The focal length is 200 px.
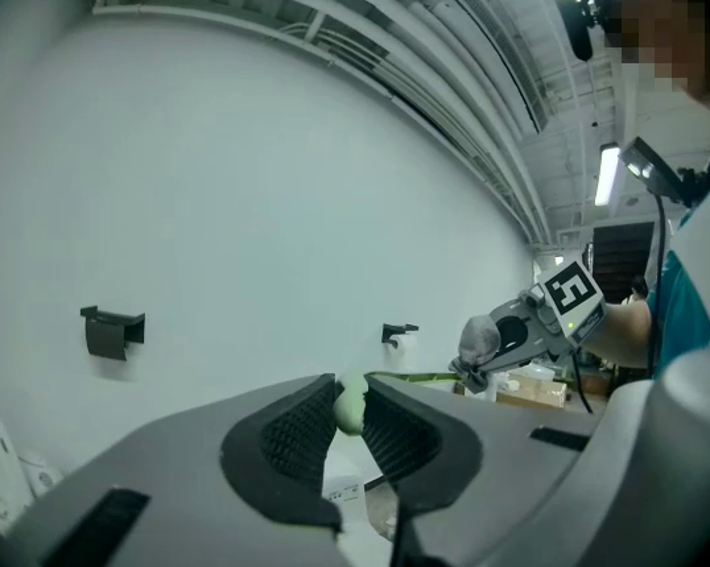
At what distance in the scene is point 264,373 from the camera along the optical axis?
64.0 centimetres

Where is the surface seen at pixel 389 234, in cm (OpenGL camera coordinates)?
(18.2, 25.5, -100.4)

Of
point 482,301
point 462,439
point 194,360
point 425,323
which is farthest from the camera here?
point 482,301

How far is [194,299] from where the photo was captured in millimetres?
519

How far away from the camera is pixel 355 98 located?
911mm

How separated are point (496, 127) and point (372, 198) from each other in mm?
1201

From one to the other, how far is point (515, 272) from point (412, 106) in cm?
249.3

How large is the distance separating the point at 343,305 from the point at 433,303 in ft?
2.15

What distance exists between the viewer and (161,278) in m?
0.46

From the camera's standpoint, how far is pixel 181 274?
0.49 m

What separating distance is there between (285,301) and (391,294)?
0.53 metres

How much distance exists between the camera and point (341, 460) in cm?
55.9

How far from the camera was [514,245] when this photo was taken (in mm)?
2407

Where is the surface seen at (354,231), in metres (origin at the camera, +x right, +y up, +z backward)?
(-0.002, 0.236, -0.879)

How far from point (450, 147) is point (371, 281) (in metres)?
1.35

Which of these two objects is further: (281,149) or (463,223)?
(463,223)

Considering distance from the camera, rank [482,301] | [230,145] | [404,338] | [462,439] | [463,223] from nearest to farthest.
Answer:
[462,439] → [230,145] → [404,338] → [463,223] → [482,301]

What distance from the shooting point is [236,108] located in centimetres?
56.2

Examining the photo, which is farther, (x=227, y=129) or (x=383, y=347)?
(x=383, y=347)

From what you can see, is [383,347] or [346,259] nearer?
[346,259]

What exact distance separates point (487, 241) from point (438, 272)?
3.309 ft

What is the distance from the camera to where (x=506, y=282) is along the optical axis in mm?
2118

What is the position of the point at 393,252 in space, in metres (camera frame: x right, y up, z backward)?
(0.203, 0.161, -1.018)
